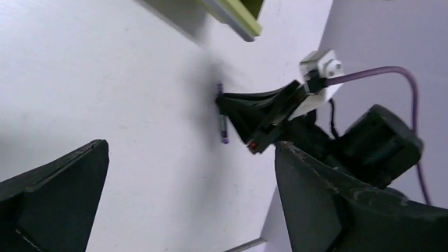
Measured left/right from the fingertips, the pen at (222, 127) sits 4 centimetres right.
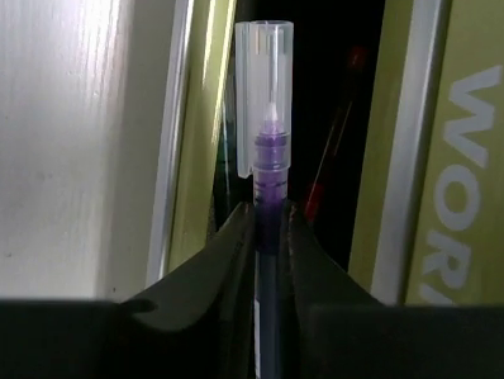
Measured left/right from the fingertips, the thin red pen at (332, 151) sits 3 centimetres right.
